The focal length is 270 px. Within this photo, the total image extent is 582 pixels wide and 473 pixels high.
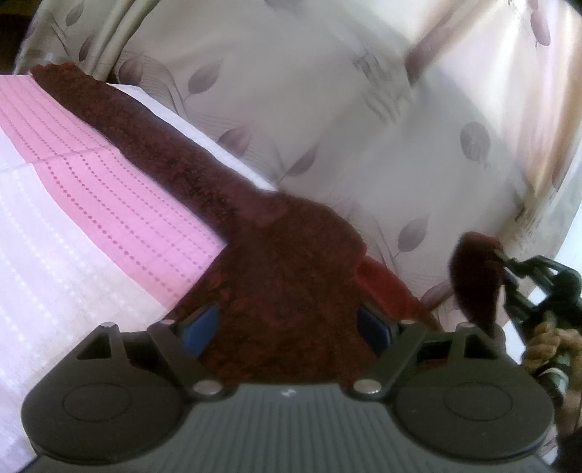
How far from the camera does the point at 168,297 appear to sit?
0.161 meters

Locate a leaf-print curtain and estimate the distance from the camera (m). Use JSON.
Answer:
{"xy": [327, 110], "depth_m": 0.427}

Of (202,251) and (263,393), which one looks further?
(202,251)

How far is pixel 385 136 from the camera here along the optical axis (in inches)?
17.05

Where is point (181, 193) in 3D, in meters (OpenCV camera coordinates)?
(-0.110, -0.048, 0.251)

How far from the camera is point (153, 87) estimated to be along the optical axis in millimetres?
434

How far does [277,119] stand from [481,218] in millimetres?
452

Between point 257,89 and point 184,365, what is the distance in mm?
479

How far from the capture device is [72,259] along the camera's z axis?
0.123 metres

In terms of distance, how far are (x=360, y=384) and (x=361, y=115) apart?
451 millimetres

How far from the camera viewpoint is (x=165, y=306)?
0.504ft

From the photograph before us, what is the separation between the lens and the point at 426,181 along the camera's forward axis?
18.01 inches

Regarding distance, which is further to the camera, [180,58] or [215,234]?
[180,58]

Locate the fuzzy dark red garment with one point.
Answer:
(284, 291)

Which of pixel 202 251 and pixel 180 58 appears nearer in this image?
pixel 202 251

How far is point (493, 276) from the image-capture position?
304 millimetres

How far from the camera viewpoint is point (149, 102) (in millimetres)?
401

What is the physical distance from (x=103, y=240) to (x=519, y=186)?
2.240 feet

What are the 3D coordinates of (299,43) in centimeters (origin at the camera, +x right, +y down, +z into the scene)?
(1.2, -34.8, 38.8)
